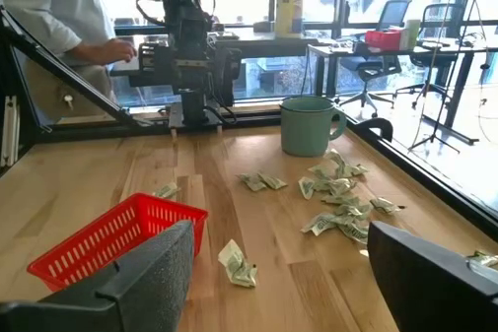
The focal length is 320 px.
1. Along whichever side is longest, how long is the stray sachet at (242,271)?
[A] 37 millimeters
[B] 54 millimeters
[B] 54 millimeters
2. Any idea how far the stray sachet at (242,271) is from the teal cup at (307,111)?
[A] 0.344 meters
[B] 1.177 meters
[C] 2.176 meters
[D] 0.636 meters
[A] 0.344 meters
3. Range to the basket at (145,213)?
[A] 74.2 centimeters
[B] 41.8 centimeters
[B] 41.8 centimeters
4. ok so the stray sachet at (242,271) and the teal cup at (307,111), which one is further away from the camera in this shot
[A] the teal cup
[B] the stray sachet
[A] the teal cup
